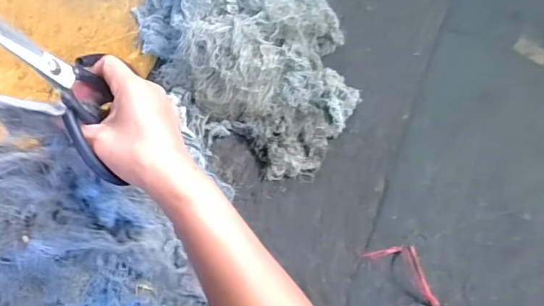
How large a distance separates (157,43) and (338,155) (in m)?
0.475

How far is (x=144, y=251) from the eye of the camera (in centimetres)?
55.6

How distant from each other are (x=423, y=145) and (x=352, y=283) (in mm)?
349

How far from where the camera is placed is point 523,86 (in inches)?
48.15

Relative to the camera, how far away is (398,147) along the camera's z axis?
3.404 feet

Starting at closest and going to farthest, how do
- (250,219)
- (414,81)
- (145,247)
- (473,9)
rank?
(145,247) < (250,219) < (414,81) < (473,9)

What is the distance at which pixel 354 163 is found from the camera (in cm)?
100.1

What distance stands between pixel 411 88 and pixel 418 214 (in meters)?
0.299

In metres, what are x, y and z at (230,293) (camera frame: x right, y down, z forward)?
(-0.031, 0.101, 0.329)

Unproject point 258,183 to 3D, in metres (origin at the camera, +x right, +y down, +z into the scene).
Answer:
(-0.030, 0.062, 0.942)

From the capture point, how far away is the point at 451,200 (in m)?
1.026

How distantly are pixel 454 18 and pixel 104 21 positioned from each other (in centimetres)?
88.2

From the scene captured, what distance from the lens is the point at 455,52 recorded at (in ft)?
3.976

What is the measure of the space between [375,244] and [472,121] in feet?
1.292

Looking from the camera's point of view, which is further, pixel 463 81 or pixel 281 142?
pixel 463 81

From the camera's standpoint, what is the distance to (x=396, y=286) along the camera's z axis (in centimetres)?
89.8

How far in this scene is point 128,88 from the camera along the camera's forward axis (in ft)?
1.135

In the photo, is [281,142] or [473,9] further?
[473,9]

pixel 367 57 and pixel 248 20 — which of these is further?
pixel 367 57

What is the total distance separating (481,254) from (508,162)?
0.241 metres

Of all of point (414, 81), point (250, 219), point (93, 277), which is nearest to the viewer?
point (93, 277)

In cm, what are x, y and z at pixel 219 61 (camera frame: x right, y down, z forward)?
(-10.8, -18.5, 92.9)

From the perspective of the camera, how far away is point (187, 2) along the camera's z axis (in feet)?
3.251
